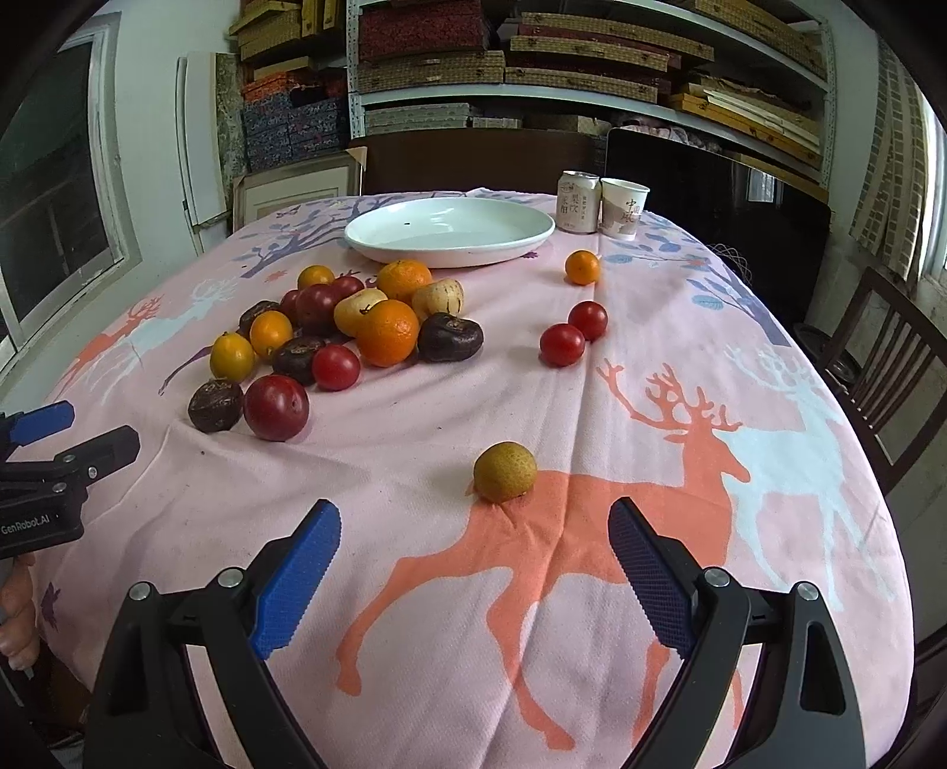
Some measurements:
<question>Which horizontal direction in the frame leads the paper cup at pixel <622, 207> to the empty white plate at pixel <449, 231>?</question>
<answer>Left</answer>
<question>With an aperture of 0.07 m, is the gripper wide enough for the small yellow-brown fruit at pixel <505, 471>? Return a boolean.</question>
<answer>True</answer>
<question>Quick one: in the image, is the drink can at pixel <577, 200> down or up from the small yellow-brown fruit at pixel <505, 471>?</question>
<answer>Up</answer>
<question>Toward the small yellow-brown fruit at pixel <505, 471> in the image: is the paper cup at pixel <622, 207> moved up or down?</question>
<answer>Down</answer>
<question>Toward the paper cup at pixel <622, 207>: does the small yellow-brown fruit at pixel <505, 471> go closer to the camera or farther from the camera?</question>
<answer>Farther</answer>
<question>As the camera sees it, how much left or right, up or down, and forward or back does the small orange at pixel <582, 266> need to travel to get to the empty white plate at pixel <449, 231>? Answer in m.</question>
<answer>0.141 m left / 0.103 m up / 0.134 m forward</answer>
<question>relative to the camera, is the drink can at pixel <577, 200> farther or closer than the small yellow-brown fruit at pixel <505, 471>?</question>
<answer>Farther</answer>
